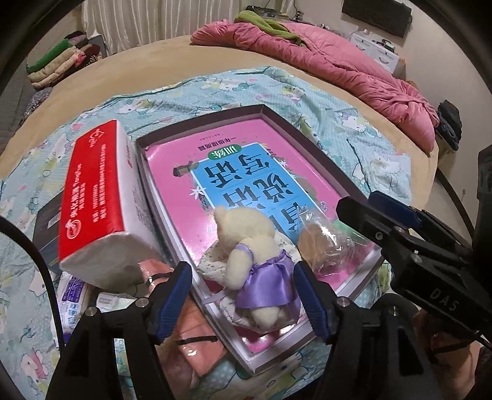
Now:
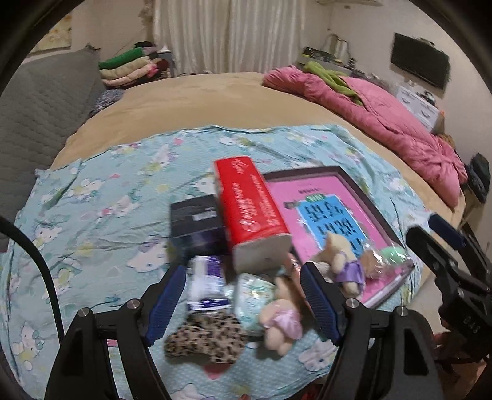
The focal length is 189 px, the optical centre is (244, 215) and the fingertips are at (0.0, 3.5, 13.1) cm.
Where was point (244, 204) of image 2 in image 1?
[76, 194]
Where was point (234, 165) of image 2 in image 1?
[91, 138]
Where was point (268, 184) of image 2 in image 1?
[148, 149]
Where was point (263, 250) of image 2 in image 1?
[105, 260]
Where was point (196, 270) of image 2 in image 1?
[58, 294]
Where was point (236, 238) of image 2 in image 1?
[60, 252]
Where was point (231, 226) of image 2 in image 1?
[60, 232]
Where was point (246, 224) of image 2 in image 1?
[69, 227]
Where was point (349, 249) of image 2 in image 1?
[265, 233]
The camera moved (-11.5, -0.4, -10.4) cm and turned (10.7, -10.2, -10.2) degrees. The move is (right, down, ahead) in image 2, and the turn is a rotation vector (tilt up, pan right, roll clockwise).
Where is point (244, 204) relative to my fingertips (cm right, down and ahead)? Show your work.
Match in image 1: (76, 194)
Lens distortion: too large to triangulate
Depth by eye ≈ 24.1 cm
Right of the camera = (x - centre x) · depth / focal length = (244 - 244) · 24.1 / 189 = 0.0 cm
Down from the camera = (y - centre y) · depth / focal length = (204 - 215) · 24.1 / 189 = -1.4 cm
From the fingertips = (right, down, depth) - fingertips = (0.0, -1.4, 24.1) - (0.0, 3.5, 13.1) = (0.0, -4.9, 11.0) cm
Would closing now pinch that exact spot? no
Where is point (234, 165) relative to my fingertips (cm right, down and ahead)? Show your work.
Match in image 1: (91, 138)
Lens distortion: too large to triangulate
Depth by eye ≈ 29.8 cm
Right of the camera ≈ -1.5 cm
Down from the camera ≈ -8.1 cm
From the fingertips = (right, down, depth) - fingertips = (-1.5, -8.1, 29.8) - (0.0, 3.5, 13.1) = (-1.5, -11.6, 16.7) cm
Would closing now pinch that exact spot? no
